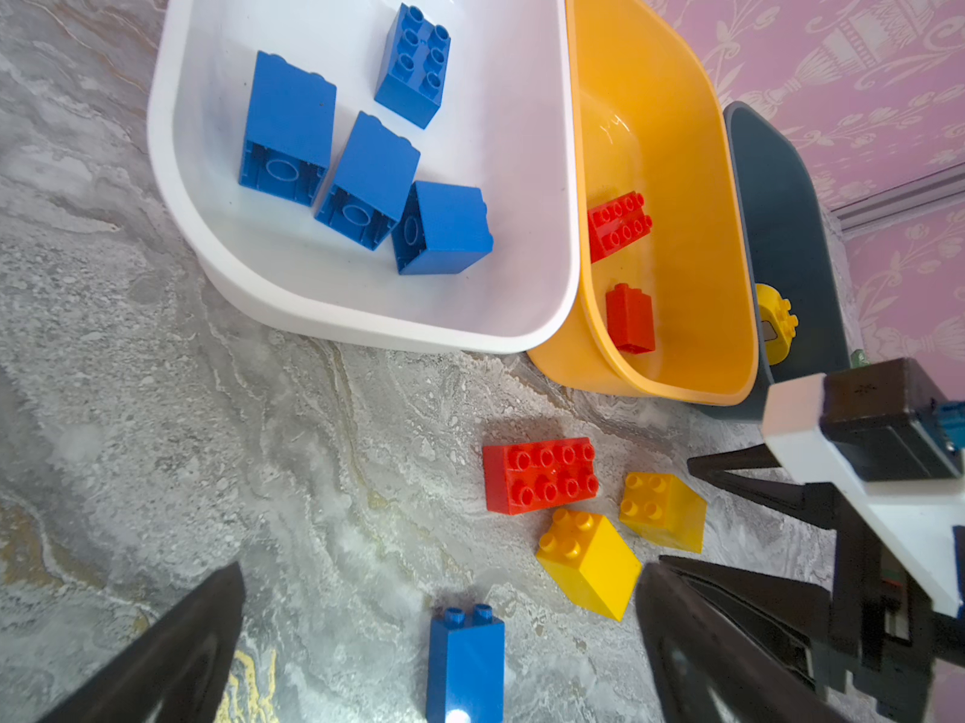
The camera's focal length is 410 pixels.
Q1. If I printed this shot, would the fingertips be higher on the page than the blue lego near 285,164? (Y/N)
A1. N

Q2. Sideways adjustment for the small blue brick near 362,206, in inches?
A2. 1.2 to the left

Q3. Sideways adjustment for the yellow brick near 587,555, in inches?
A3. 3.0 to the right

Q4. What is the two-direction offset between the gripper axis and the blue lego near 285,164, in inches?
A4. 2.4 to the left, 3.1 up

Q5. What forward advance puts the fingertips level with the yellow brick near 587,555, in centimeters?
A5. 7.7

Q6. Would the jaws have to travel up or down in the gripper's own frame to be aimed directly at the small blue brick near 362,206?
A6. up

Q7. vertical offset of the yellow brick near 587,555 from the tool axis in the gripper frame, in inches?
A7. 3.5 down

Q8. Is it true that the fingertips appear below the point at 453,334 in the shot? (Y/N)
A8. Y

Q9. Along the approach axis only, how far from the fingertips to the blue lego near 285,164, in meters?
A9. 0.119

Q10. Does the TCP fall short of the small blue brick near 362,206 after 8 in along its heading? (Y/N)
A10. N

